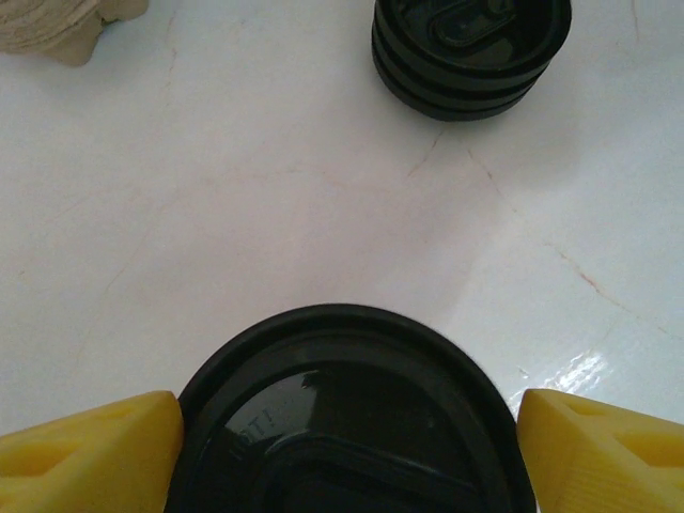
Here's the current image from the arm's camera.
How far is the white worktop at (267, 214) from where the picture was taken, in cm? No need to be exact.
22 cm
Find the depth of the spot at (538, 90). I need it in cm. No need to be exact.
23 cm
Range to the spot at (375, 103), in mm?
232 mm
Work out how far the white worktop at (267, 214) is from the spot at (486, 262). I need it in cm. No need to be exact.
12 cm
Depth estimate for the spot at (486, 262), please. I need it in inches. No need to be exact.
9 in
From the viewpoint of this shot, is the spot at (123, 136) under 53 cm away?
yes
